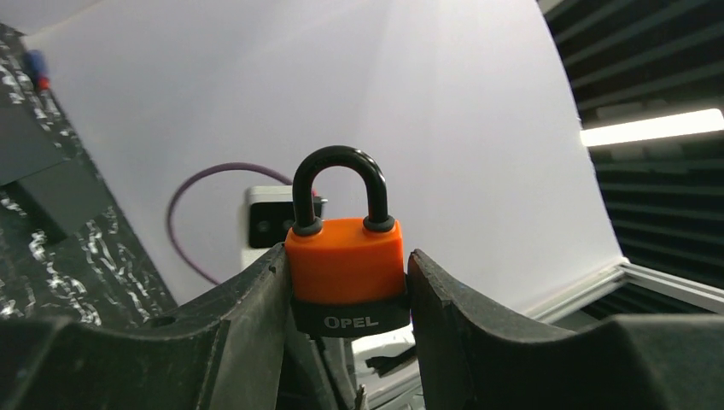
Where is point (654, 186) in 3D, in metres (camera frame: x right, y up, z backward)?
(1.836, 0.134, -2.237)

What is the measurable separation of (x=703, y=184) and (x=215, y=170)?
8.124 feet

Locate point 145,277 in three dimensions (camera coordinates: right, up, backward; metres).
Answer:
(-0.409, -0.134, -0.715)

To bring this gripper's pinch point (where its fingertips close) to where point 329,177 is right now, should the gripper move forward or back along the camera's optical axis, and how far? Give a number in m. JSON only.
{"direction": "forward", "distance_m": 0.645}

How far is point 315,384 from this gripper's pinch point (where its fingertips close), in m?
0.083

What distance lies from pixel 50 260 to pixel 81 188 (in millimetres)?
152

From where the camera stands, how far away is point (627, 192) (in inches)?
96.20

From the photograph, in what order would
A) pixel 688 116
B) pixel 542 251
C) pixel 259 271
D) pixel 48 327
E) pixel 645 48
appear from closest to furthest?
pixel 48 327 → pixel 259 271 → pixel 542 251 → pixel 688 116 → pixel 645 48

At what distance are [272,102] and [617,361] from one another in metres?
0.804

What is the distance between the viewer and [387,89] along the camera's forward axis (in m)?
0.760

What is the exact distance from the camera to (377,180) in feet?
0.404

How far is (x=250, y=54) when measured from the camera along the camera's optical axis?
2.521 feet

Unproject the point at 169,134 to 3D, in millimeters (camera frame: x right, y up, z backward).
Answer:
(-390, 155, -771)

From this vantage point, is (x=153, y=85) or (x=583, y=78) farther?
(x=583, y=78)

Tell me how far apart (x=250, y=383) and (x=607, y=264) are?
3.227 feet

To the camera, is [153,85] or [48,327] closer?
[48,327]

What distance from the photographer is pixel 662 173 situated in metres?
2.144

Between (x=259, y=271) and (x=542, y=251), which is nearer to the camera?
(x=259, y=271)

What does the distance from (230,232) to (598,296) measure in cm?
83.8

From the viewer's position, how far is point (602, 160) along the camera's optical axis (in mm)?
2490

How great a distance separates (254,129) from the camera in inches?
30.71

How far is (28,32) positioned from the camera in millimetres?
736

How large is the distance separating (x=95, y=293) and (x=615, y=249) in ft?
3.436

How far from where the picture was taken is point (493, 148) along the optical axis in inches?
30.92

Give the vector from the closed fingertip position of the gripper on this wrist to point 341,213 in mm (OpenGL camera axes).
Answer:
(-28, 8, -654)

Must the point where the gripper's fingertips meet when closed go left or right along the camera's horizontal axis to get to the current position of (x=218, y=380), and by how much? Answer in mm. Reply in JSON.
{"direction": "left", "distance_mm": 21}

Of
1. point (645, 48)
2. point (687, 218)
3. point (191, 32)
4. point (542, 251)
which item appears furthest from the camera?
point (687, 218)
